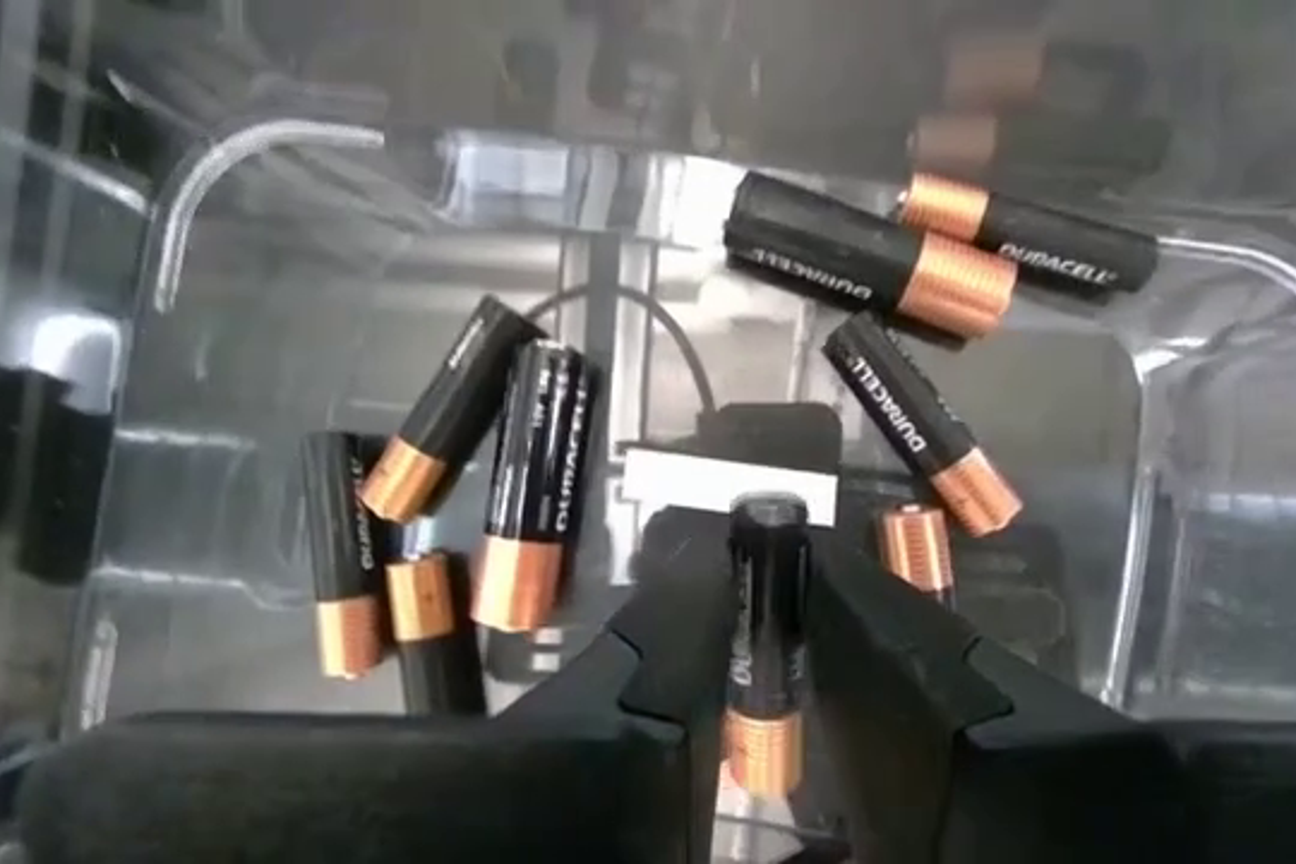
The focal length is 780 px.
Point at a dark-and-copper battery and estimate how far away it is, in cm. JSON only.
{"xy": [550, 399], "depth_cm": 13.2}
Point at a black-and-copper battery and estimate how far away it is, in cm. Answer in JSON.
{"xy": [927, 435], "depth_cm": 13.3}
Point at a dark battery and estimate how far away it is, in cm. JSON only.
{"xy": [342, 526], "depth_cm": 13.9}
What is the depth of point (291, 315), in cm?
14.7
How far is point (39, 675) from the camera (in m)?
0.146
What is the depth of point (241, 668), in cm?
14.5
